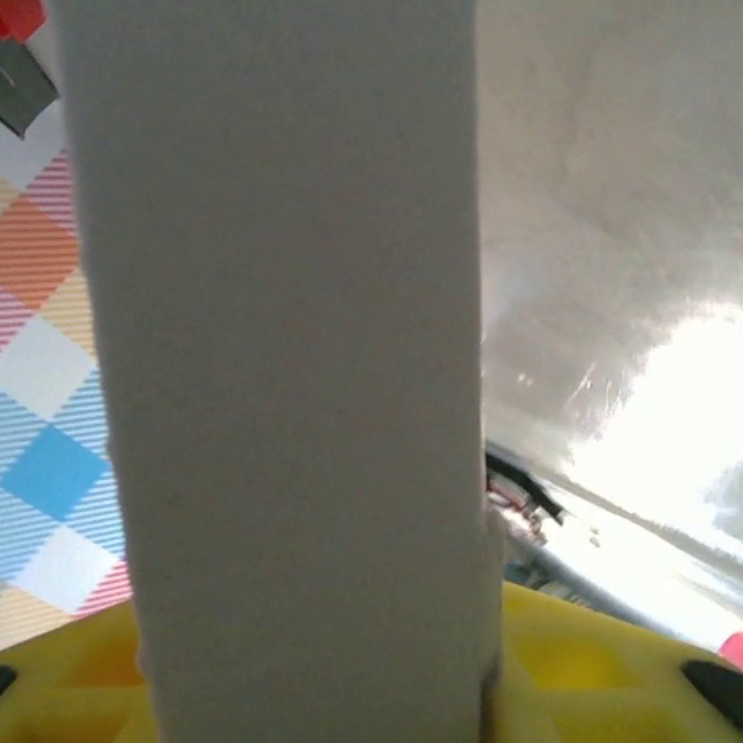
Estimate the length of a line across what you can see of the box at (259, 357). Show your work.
Physical size ~ 3.1 cm
Edge pixels: (102, 364), (479, 348)
Size in pixels = sqrt((479 - 102)**2 + (364 - 348)**2) = 377 px
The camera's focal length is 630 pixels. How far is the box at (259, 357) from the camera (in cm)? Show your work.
Depth = focal length * physical size / size in pixels = 630 * 3.1 / 377 = 5.2 cm
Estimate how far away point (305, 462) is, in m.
0.05
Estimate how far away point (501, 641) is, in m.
0.06
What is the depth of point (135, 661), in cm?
6.9
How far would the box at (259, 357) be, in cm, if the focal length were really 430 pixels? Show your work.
Depth = focal length * physical size / size in pixels = 430 * 3.1 / 377 = 3.5 cm
